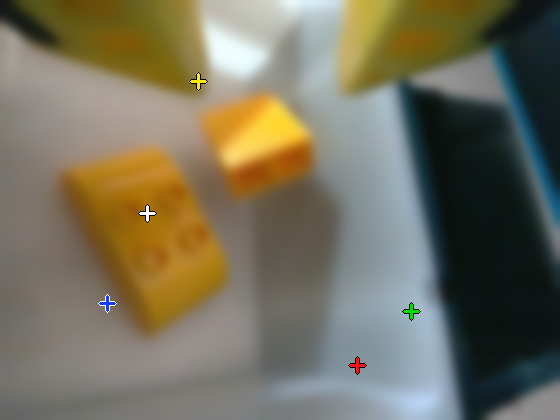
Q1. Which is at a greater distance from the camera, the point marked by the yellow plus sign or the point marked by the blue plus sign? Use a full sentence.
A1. As for the point marked by the yellow plus sign and the point marked by the blue plus sign, the farther away is the point marked by the blue plus sign.

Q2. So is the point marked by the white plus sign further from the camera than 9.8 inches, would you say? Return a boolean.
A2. False

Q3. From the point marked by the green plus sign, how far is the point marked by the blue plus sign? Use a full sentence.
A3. The distance from the point marked by the green plus sign to the point marked by the blue plus sign is 3.7 inches.

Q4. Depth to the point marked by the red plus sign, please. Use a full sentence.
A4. Measured from the camera, the point marked by the red plus sign is 4.0 inches away.

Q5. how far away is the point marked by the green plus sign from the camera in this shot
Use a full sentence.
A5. Judging by eye, the point marked by the green plus sign is 3.7 inches from the camera.

